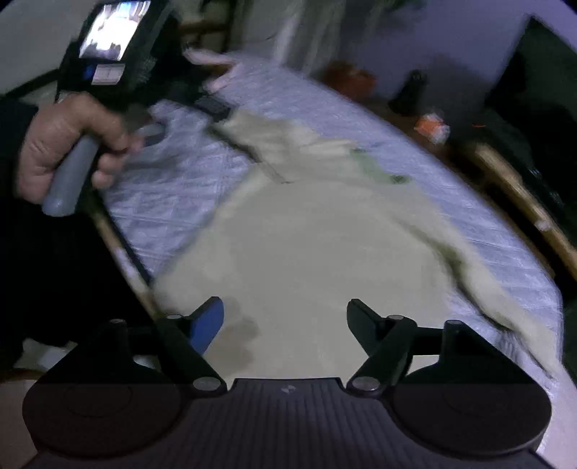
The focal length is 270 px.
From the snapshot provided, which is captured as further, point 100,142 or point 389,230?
point 389,230

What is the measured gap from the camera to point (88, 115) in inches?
5.71

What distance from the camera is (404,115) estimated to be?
1.10 metres

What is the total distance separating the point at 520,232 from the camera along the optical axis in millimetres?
789

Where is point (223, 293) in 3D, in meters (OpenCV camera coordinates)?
(-0.066, 0.047, 0.261)

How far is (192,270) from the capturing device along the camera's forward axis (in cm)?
26.6

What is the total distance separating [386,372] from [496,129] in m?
1.23

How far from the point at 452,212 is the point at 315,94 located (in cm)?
44.2

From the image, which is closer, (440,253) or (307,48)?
(440,253)

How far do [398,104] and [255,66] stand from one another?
30.12 inches

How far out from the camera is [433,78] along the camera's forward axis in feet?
3.51

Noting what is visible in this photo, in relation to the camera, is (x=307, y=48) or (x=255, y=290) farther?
(x=307, y=48)

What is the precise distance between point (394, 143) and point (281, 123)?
267 mm

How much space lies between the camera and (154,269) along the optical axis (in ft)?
0.85

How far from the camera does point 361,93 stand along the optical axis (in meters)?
1.04

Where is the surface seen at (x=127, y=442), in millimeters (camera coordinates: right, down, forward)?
(-30, 37, 33)

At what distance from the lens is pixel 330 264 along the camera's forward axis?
309 millimetres

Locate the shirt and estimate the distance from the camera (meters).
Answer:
[307,245], 0.317 meters
